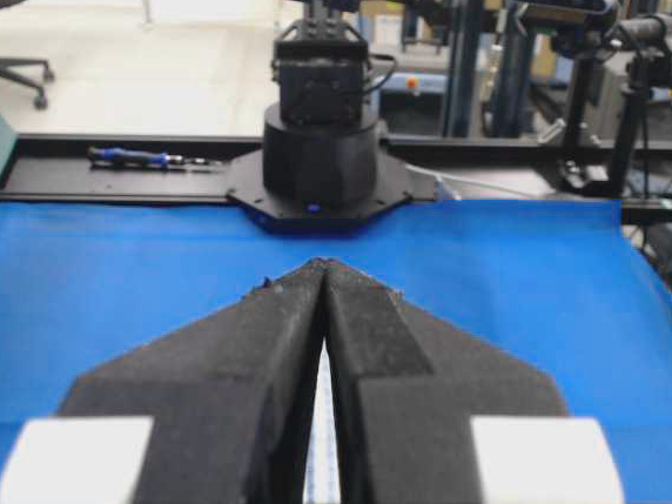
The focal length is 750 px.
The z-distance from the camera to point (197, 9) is 4306 mm.
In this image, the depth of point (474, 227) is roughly 773 mm.
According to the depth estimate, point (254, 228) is 755 mm from the camera.
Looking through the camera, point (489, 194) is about 858 mm away.
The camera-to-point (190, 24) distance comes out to 4448 mm.
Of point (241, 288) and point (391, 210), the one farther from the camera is point (391, 210).
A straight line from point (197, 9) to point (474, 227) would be 3912 mm long.
